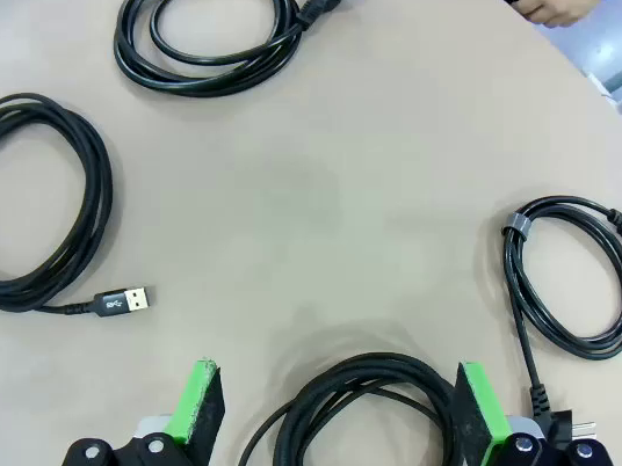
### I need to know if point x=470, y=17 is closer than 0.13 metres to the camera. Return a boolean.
false

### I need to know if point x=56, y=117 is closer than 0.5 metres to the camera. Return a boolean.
true

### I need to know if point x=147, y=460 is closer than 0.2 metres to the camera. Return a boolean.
true

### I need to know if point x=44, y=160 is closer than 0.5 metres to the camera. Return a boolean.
true

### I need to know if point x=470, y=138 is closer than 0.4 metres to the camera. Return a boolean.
true

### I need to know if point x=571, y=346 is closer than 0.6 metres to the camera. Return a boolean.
true

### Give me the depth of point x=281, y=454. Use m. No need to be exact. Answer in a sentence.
It's 0.22 metres away.

